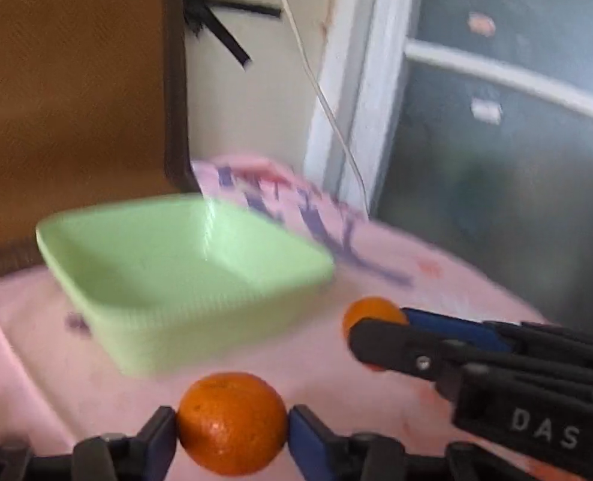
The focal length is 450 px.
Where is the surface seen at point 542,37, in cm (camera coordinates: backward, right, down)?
(-45.8, 31.3, -26.5)

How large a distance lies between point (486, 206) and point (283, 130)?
1.032 feet

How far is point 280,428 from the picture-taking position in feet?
0.441

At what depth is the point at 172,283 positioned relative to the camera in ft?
1.136

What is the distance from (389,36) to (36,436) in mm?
633

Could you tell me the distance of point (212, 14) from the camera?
49.1cm

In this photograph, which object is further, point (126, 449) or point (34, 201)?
point (34, 201)

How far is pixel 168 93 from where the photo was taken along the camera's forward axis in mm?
473

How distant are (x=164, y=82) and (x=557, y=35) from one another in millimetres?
477

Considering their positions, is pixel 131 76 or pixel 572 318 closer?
pixel 131 76

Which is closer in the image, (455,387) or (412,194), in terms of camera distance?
(455,387)

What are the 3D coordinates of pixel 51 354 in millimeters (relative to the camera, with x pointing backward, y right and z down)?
(-238, -150, 67)

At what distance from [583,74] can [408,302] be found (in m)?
0.369

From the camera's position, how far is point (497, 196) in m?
0.559

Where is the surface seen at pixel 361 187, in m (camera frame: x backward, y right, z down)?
(-0.677, 0.099, -0.083)

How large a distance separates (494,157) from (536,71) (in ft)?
0.438

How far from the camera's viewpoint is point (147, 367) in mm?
234

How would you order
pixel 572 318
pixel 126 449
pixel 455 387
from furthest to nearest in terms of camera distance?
pixel 572 318 > pixel 455 387 > pixel 126 449

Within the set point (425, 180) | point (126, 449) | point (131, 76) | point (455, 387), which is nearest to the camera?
point (126, 449)

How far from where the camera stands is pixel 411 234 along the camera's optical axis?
666mm

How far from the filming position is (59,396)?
8.17 inches

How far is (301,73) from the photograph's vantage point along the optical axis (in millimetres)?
651

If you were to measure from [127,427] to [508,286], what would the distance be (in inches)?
21.16
